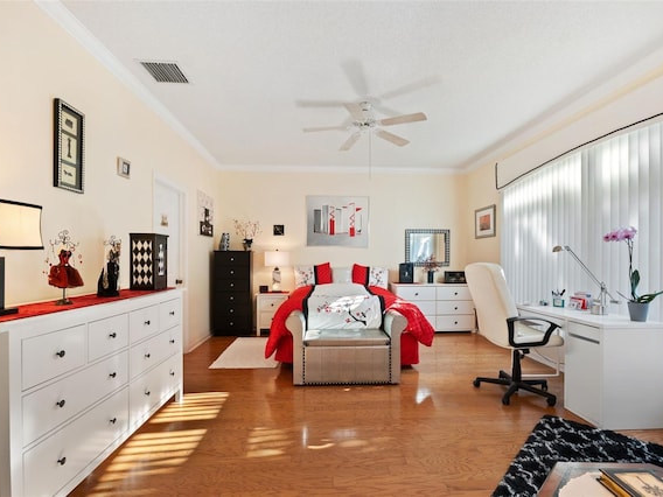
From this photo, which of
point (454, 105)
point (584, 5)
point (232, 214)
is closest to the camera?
point (584, 5)

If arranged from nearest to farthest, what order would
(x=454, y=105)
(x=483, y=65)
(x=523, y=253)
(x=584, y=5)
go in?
(x=584, y=5)
(x=483, y=65)
(x=454, y=105)
(x=523, y=253)

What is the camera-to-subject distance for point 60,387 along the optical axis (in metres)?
1.61

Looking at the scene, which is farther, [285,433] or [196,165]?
[196,165]

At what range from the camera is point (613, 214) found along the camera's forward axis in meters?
2.99

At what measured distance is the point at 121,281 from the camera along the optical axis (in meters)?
2.83

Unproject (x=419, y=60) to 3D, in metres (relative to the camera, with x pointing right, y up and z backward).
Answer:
(0.67, 1.43, -2.61)

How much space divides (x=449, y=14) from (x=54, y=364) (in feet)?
9.29

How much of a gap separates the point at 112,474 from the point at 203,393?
1.12 meters

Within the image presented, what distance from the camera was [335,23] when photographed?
2.21 meters

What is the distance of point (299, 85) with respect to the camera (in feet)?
9.86

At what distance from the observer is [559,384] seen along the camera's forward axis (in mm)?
3265

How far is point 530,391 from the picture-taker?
2.89 m

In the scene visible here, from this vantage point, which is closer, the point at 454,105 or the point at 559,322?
the point at 559,322

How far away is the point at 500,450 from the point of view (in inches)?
84.4

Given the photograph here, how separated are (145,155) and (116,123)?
494 mm

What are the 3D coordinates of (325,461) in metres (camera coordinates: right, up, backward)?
(-0.04, -1.25, -2.04)

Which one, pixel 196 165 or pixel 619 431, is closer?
pixel 619 431

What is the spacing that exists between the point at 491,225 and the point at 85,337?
16.4ft

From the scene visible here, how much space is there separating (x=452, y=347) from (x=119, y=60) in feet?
15.4

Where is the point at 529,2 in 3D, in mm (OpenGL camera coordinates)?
(1168, 1449, -2025)

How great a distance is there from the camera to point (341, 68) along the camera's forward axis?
2.72 metres

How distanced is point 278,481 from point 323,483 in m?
0.24
